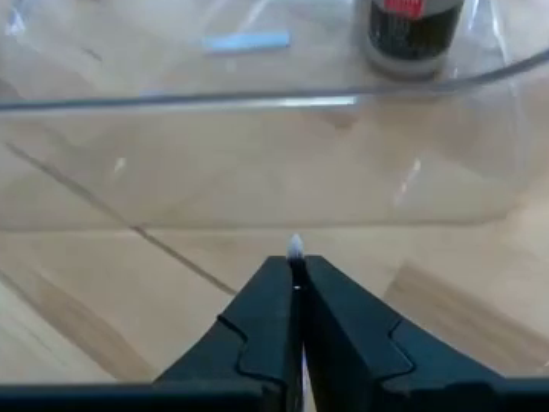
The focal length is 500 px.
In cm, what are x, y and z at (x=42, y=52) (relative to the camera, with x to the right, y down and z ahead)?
(-11.2, -7.3, 23.3)

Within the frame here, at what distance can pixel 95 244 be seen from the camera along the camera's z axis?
0.19 m

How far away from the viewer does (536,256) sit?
0.564ft

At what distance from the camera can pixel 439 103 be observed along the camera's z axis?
0.20 metres

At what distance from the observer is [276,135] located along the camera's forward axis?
0.661 ft

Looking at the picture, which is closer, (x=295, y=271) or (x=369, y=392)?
(x=369, y=392)

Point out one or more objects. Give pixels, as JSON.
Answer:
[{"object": "thin brush", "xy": [294, 250]}]

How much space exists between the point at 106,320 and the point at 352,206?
97mm

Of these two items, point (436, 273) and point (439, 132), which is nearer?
point (436, 273)

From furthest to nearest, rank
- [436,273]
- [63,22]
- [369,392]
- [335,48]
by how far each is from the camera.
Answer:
[63,22] → [335,48] → [436,273] → [369,392]

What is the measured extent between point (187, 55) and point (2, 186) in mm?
97

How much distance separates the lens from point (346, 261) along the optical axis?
6.95 inches

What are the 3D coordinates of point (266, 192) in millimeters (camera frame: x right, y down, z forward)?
(-3, -5, 191)

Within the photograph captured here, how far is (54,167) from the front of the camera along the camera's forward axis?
0.20 metres

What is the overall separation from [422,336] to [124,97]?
18.1 cm

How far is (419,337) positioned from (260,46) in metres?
0.18

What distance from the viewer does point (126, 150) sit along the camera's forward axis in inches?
8.04

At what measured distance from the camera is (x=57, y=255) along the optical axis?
0.19m
